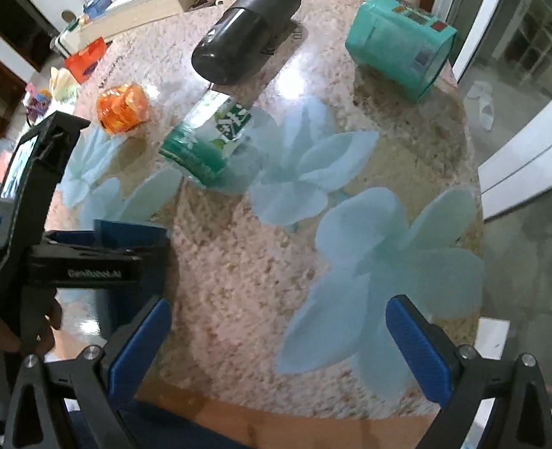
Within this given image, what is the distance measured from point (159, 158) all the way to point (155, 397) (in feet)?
0.939

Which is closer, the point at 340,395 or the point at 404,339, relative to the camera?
the point at 404,339

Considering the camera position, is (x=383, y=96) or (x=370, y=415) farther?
(x=383, y=96)

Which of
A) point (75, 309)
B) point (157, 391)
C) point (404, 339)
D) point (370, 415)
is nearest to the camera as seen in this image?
point (404, 339)

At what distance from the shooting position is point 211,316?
0.235 m

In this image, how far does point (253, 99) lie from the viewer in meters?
0.280

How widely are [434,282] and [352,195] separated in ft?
0.390

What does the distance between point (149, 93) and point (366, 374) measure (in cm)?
45.0

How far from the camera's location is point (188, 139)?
8.05 inches

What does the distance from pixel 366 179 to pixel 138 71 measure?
405 millimetres

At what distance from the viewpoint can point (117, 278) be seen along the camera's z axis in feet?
0.465

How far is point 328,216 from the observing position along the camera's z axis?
0.780 feet

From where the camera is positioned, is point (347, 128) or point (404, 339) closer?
point (404, 339)

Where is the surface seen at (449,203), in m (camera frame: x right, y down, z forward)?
(0.179, -0.022, 0.221)

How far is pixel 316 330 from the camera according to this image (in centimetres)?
21.8

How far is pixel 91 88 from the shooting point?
0.361 meters

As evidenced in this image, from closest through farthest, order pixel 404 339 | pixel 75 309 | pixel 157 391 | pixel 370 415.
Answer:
pixel 404 339
pixel 370 415
pixel 157 391
pixel 75 309

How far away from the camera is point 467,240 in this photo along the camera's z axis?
0.210 m

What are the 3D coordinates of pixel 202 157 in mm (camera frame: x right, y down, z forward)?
(-64, -58, 212)

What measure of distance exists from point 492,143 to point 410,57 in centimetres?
132.0

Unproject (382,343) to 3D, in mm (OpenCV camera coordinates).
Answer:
(99, 110, 205)

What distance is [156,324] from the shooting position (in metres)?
0.095

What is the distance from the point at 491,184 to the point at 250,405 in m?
0.809
